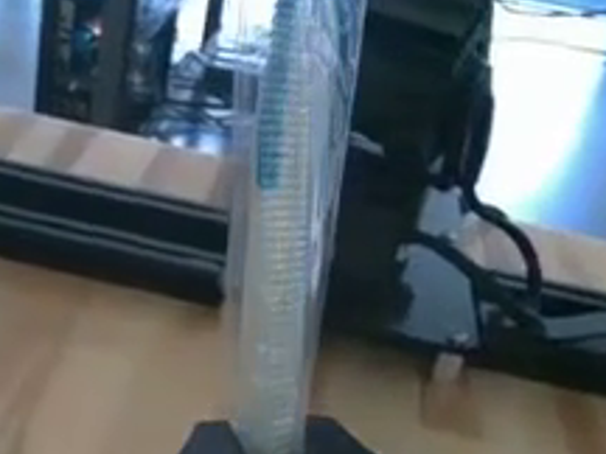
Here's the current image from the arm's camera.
How far is point [1, 404] from me, looking through this camera? Roughly is fine.
=> 0.4 meters.
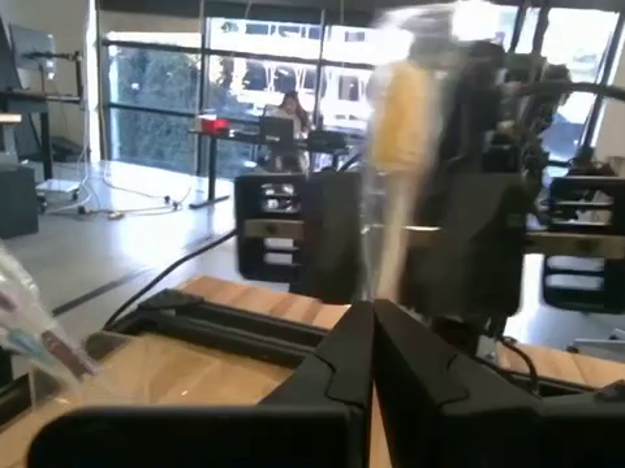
How far is point [254, 108] from me, looking through this camera? Roughly is fine.
=> 4.3 meters.
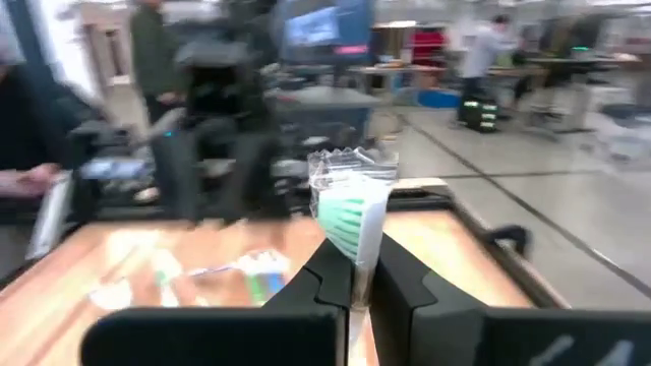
How far is point [317, 25] from me, looking through this camera? Roughly is fine.
=> 1.0 meters.
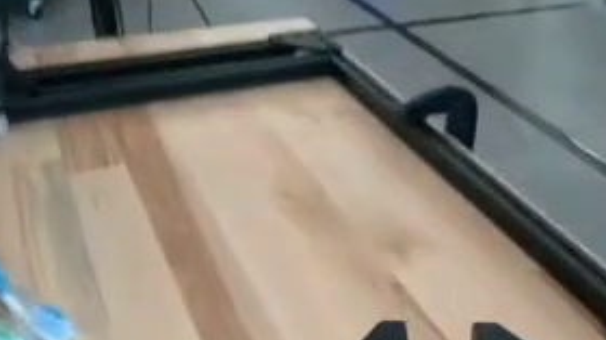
How far is point [457, 46] from me, looking through this camera? Roughly is fine.
=> 3.2 meters.
